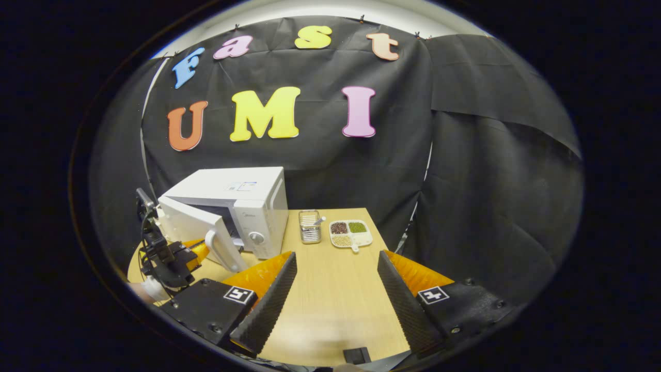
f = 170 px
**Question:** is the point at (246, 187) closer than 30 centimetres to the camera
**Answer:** Nope

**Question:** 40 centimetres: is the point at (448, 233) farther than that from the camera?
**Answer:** Yep

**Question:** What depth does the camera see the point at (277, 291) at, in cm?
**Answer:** The camera is 9 centimetres from the point at (277, 291).

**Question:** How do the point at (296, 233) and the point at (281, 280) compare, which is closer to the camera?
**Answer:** The closer one is the point at (281, 280).

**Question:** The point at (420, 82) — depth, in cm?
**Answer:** 65 centimetres, roughly.

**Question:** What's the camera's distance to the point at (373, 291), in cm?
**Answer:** Looks like 38 centimetres.

